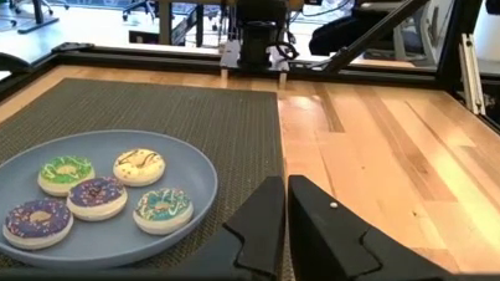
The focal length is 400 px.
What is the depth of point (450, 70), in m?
0.815
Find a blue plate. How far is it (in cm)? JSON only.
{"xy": [107, 244], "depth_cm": 32.8}
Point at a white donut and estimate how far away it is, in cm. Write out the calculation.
Location: (140, 164)
Opposite edges: (113, 167), (164, 167)
Size in pixels = 164 − 113 = 51 px
Real size ≈ 4.9 cm
Depth = focal length × real size ÷ size in pixels = 400 × 4.9 ÷ 51 = 38.4 cm
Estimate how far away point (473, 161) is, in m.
0.537
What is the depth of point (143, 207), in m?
0.351
